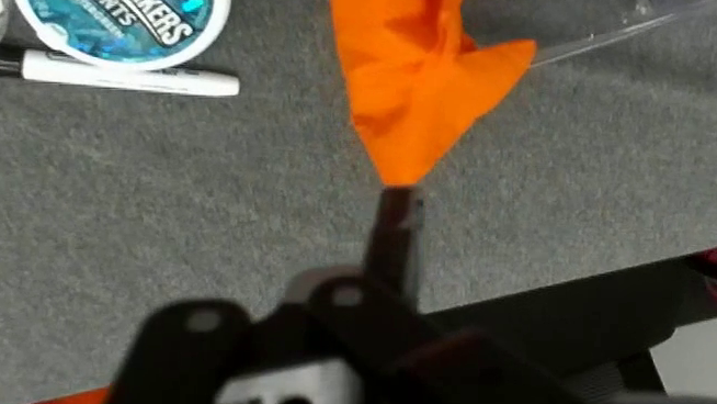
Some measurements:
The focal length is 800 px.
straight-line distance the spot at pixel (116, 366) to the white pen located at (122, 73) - 0.233 m
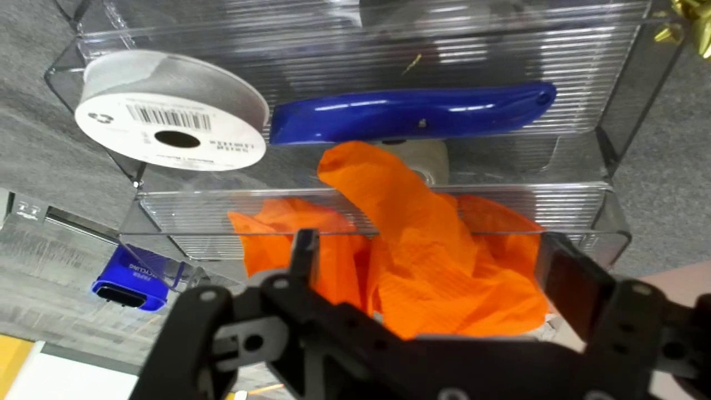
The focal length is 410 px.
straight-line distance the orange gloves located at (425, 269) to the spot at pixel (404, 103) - 0.078 m
